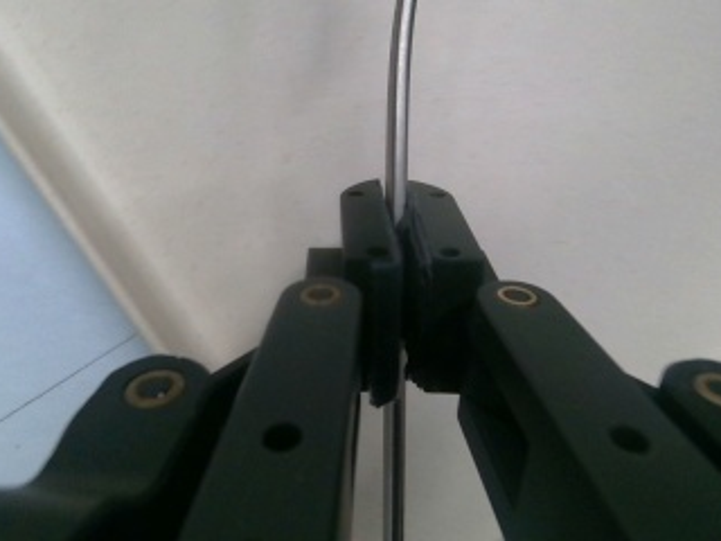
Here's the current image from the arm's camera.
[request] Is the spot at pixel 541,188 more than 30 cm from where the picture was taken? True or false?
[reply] False
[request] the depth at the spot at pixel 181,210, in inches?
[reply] 4.7 in
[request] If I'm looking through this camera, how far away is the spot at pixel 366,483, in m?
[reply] 0.129 m
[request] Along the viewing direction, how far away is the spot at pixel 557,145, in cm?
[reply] 13.9 cm
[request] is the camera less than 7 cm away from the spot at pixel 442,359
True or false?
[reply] False
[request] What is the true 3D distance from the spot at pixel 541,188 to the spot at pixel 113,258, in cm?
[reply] 11.3 cm
